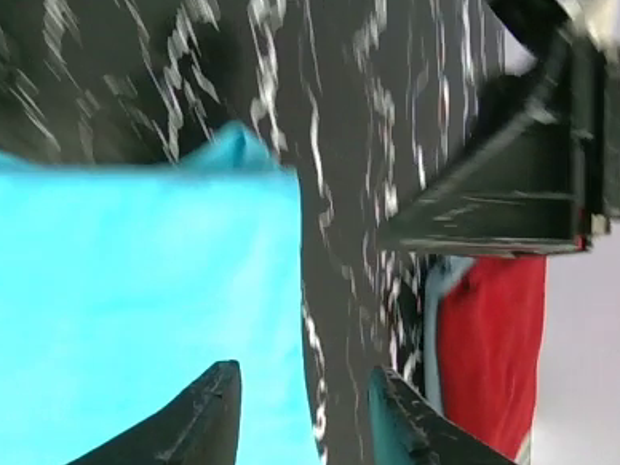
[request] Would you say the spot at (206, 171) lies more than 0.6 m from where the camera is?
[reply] No
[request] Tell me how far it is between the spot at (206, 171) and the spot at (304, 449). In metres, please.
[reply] Around 0.162 m
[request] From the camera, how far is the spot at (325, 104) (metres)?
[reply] Around 0.405 m
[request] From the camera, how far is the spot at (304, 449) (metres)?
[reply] Around 0.340 m
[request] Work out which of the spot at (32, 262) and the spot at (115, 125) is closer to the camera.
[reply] The spot at (32, 262)
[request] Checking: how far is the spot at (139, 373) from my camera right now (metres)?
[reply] Around 0.267 m
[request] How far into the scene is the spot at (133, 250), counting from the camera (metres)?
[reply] Around 0.262 m
